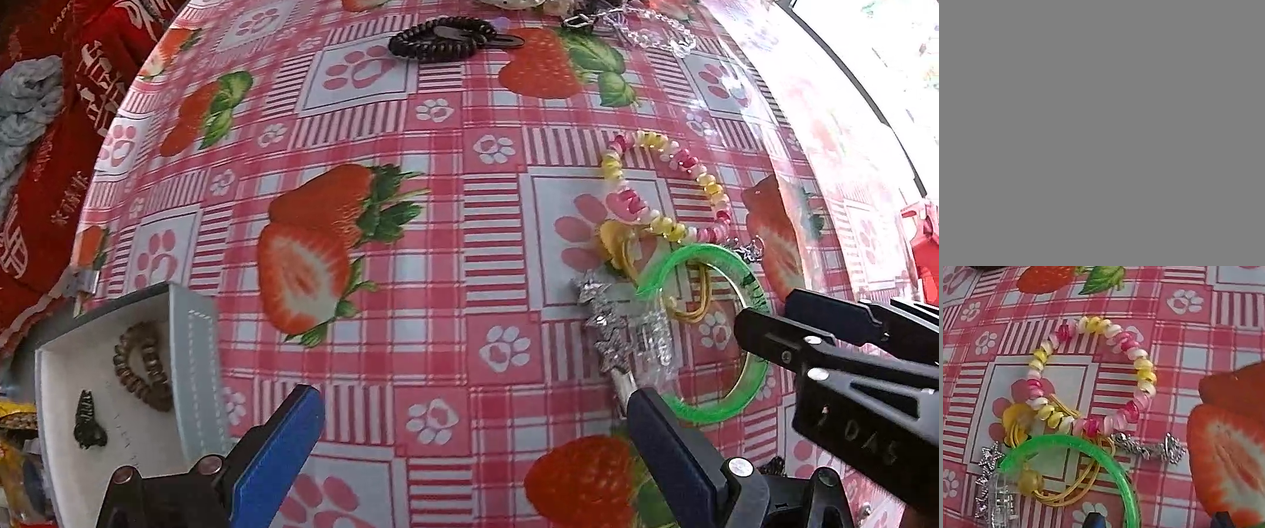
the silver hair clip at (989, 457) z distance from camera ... 162 millimetres
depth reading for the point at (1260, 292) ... 149 millimetres
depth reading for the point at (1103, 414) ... 150 millimetres
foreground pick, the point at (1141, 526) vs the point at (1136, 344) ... the point at (1141, 526)
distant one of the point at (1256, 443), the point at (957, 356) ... the point at (957, 356)
